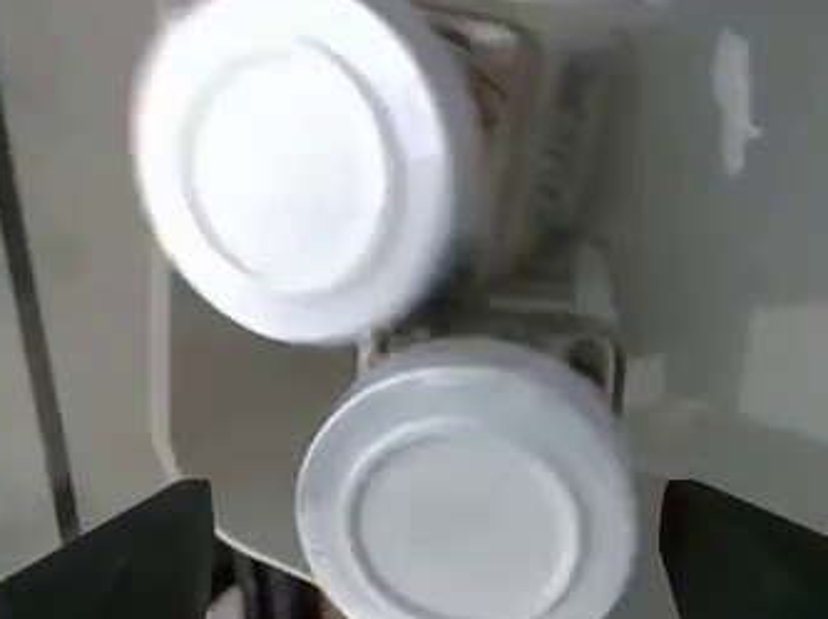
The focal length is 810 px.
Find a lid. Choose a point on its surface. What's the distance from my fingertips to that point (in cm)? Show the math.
Where the fingertips would meet: pixel (451, 512), depth ≈ 11.0 cm
Lid: pixel (466, 495), depth ≈ 9.2 cm
Ahead = object depth - fingertip depth = 9.2 - 11.0 = -1.8 cm
Right of the fingertips ≈ 0.0 cm
Down from the fingertips ≈ -0.5 cm
Straight-line distance = √(ahead² + right² + down²) = √((-1.8)² + 0.0² + (-0.5)²) = 1.9 cm
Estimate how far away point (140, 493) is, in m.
1.581
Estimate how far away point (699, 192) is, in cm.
17.5
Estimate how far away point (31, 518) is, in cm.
176.8
